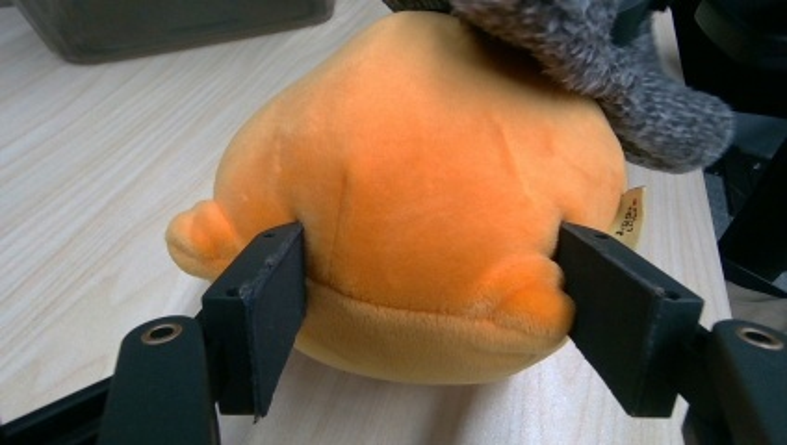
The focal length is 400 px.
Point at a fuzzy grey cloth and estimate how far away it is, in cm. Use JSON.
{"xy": [672, 125], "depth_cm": 12.0}
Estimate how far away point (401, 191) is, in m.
0.080
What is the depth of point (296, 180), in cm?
8.7
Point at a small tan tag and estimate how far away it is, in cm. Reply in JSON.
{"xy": [630, 217], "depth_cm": 9.7}
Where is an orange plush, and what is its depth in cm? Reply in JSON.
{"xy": [429, 156], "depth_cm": 8.0}
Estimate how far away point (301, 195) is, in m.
0.086
